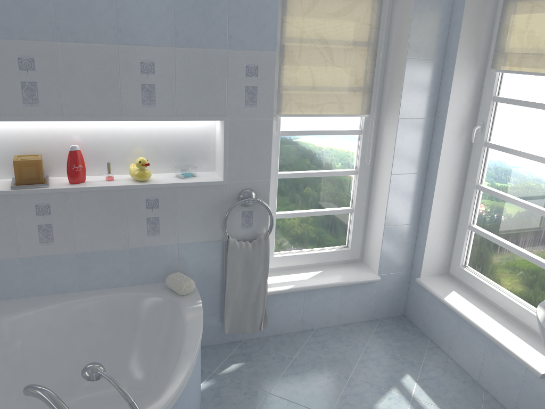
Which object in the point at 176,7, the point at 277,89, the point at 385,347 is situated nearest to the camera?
the point at 176,7

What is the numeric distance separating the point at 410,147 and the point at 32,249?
6.96 feet

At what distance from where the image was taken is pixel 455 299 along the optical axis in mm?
2772

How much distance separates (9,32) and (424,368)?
8.74 ft

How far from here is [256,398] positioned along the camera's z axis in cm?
239

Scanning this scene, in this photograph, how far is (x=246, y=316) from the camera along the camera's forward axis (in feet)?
8.92

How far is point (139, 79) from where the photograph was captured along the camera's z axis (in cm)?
220

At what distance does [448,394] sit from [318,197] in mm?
1306

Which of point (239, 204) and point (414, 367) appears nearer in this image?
point (239, 204)

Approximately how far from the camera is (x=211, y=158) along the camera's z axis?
2629 mm

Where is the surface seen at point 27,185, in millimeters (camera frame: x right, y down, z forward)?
(-1143, -88, 2201)

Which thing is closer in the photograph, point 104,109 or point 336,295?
point 104,109

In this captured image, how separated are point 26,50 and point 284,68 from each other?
1252mm

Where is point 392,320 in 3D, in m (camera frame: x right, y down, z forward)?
(0.80, 0.77, 3.14)

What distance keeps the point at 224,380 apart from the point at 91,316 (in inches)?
30.0

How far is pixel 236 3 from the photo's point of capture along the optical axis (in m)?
2.23

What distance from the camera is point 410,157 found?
2825 mm

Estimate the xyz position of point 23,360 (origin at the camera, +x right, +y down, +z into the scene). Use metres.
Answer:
(-1.14, 0.71, 2.16)

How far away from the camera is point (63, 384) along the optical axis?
227cm

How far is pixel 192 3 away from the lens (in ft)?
7.12

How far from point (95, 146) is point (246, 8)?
1.02 m

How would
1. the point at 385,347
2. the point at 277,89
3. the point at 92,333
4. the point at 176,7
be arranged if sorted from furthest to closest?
the point at 385,347
the point at 277,89
the point at 92,333
the point at 176,7

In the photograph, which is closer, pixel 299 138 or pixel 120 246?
pixel 120 246
